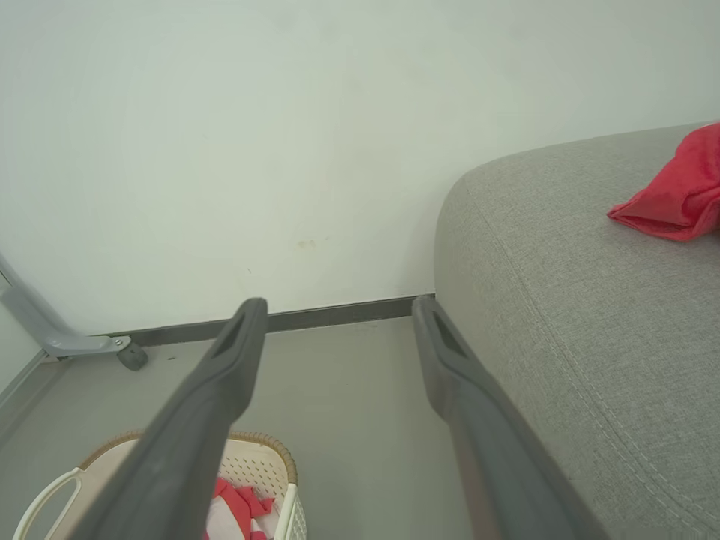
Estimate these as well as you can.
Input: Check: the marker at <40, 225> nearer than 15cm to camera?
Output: I can't see the marker here.
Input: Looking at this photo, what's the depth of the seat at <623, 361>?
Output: about 20.8cm
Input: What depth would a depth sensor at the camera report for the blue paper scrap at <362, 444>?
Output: No blue paper scrap in view, so I can't say.
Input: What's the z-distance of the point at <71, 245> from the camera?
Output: about 66.9cm
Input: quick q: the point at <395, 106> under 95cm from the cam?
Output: yes
